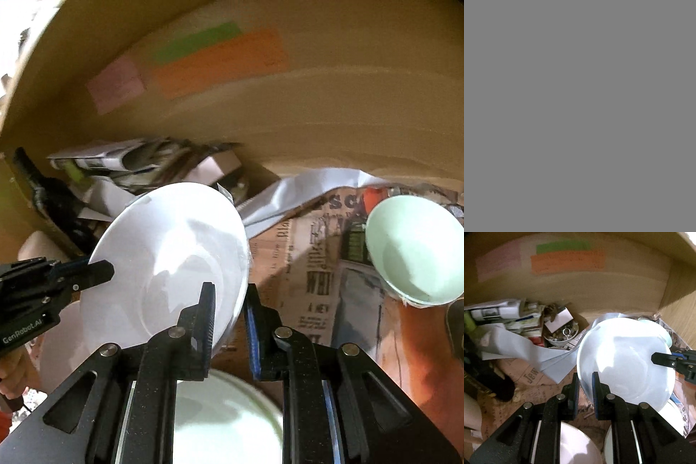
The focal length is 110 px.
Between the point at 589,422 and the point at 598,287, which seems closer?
the point at 589,422

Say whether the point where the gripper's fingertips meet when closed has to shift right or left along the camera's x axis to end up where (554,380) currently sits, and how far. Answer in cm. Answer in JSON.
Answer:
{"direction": "left", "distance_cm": 6.8}

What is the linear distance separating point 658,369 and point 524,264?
376mm

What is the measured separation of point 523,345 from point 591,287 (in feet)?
0.82

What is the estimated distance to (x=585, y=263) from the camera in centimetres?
23.7

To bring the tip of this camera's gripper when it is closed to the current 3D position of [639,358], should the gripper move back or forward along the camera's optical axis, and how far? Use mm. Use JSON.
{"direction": "forward", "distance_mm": 31}

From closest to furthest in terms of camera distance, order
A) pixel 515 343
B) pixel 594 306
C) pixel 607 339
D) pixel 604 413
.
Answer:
1. pixel 604 413
2. pixel 607 339
3. pixel 515 343
4. pixel 594 306

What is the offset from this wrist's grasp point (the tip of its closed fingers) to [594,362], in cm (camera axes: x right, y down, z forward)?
(1.4, -1.2, 2.6)

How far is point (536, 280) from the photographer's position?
0.24m

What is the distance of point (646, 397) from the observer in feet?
0.42

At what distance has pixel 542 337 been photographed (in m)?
0.28

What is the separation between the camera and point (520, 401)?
0.674 feet

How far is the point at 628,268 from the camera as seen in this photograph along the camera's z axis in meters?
0.26

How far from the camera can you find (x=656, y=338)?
0.14m

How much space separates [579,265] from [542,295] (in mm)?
137

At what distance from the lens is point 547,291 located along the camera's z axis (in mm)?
276

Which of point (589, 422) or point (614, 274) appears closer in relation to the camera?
point (589, 422)

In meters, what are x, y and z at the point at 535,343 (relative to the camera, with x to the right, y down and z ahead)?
(-0.113, -0.012, 0.266)

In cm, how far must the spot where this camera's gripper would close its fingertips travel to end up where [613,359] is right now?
5.8

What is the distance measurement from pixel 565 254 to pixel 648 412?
33.7 centimetres

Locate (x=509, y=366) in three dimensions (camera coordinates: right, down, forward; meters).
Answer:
(-0.159, 0.040, 0.207)

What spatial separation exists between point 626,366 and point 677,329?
1.278 ft

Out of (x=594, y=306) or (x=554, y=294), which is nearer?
(x=554, y=294)

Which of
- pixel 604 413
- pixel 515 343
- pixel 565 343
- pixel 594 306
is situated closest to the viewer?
pixel 604 413

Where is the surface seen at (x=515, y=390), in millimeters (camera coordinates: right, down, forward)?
(-161, 105, 223)

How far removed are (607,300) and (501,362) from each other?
1.185 ft

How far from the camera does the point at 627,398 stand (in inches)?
5.34
